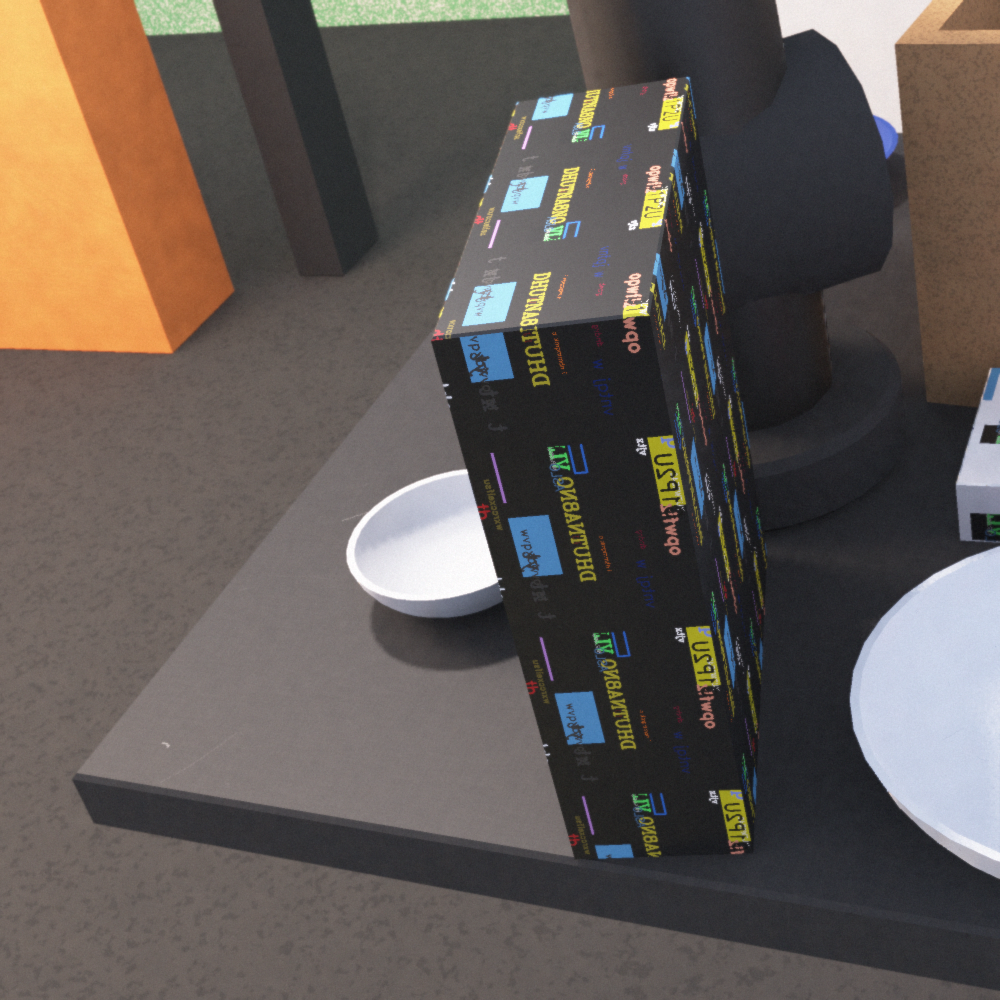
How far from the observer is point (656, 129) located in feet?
1.820

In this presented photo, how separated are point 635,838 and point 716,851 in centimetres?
2.8

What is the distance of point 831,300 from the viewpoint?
0.862 metres

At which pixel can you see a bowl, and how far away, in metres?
(426, 550), 0.751 metres

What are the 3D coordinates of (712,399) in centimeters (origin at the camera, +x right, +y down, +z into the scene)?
(7.2, -3.4, 57.2)

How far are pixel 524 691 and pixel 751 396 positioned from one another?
0.157 metres

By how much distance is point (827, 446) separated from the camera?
2.292 feet

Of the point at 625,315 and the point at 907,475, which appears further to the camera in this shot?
the point at 907,475

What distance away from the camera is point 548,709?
1.796 ft

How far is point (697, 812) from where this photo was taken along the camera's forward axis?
565 mm

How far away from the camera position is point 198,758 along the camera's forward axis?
0.677m

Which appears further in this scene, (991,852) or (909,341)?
(909,341)

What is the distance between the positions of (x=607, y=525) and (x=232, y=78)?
3627mm

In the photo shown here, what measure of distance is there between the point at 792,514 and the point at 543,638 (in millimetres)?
211

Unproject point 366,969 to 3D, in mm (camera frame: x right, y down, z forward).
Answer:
(-130, 457, 1652)

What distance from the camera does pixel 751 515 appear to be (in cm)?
65.8

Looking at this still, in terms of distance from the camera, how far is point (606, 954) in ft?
5.258

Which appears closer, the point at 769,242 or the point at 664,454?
the point at 664,454
